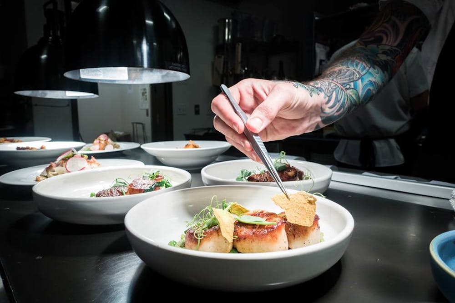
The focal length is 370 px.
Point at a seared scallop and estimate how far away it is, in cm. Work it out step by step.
Pixel: (260, 234)
Endpoints: (234, 237), (285, 230)
Apparent size = √((285 - 234)² + (237 - 230)²) = 51 px
Real size ≈ 4.8 cm
Distance = focal length · real size / apparent size = 370 · 4.8 / 51 = 34.8 cm
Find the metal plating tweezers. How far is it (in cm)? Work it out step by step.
Pixel: (255, 141)
Endpoints: (221, 84), (289, 198)
Apparent size = √((289 - 221)² + (198 - 84)²) = 133 px
Real size ≈ 16.2 cm
Distance = focal length · real size / apparent size = 370 · 16.2 / 133 = 45.1 cm
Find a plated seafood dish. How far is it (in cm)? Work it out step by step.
Pixel: (253, 226)
Endpoints: (169, 243), (319, 218)
Apparent size = √((319 - 169)² + (243 - 218)²) = 152 px
Real size ≈ 14.5 cm
Distance = focal length · real size / apparent size = 370 · 14.5 / 152 = 35.3 cm
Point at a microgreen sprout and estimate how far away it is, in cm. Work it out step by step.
Pixel: (206, 218)
Endpoints: (193, 234), (224, 199)
Apparent size = √((224 - 193)² + (234 - 199)²) = 47 px
Real size ≈ 5.1 cm
Distance = focal length · real size / apparent size = 370 · 5.1 / 47 = 40.1 cm
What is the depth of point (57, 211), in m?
0.419
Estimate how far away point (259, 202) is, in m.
0.472
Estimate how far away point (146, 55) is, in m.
0.562
